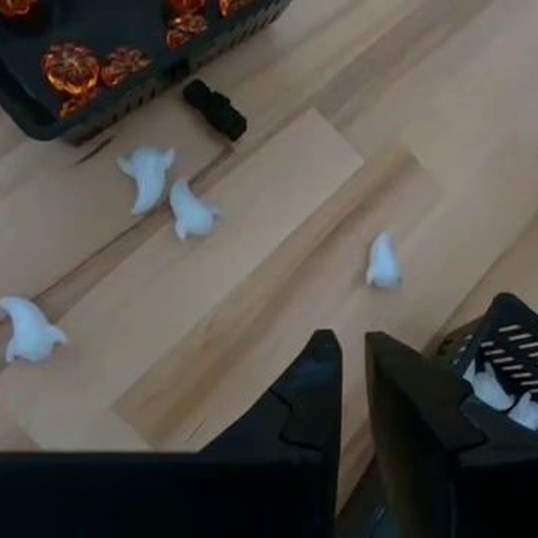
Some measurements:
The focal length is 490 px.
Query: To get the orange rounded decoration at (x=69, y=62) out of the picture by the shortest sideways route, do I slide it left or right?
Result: left
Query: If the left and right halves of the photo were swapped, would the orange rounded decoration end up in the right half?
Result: yes
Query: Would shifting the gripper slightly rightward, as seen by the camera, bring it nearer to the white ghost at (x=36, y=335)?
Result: no
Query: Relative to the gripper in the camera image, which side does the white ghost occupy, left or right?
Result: left
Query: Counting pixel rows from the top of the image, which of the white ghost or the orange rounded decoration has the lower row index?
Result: the orange rounded decoration
